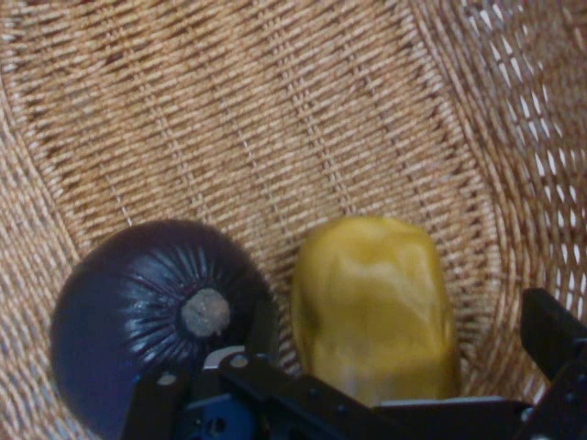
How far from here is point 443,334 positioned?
197mm

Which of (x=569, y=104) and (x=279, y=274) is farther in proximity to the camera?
(x=279, y=274)

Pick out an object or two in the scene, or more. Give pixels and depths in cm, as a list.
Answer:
- yellow pepper-like vegetable [377,303]: 19.7 cm
- round dark purple vegetable [137,321]: 16.9 cm

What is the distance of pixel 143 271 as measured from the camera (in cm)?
17.2

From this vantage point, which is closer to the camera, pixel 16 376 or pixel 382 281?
pixel 382 281

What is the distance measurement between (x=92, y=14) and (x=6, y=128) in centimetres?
6.2

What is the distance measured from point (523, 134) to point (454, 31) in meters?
0.046

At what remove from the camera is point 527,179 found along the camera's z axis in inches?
8.26

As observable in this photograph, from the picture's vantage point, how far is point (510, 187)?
0.214 meters

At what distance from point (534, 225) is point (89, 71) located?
0.191m

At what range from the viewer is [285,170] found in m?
0.230

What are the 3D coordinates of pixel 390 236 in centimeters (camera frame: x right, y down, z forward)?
(3.5, 0.6, 20.2)

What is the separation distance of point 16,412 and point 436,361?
175 millimetres

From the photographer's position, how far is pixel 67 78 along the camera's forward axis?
23.8 cm

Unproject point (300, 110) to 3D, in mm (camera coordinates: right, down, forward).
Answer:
(3, -45, 226)

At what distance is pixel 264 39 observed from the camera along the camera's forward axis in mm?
225

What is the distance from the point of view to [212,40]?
0.747 ft
